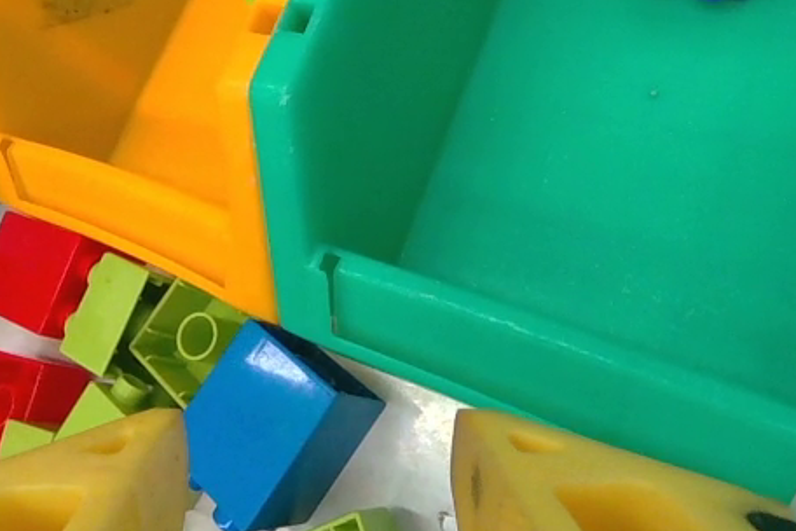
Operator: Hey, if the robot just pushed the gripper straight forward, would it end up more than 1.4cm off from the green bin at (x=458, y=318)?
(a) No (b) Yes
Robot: (b) Yes
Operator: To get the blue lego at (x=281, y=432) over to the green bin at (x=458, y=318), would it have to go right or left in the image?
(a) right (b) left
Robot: (a) right
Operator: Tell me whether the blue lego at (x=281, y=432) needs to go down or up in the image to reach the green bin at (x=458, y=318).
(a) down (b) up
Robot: (b) up
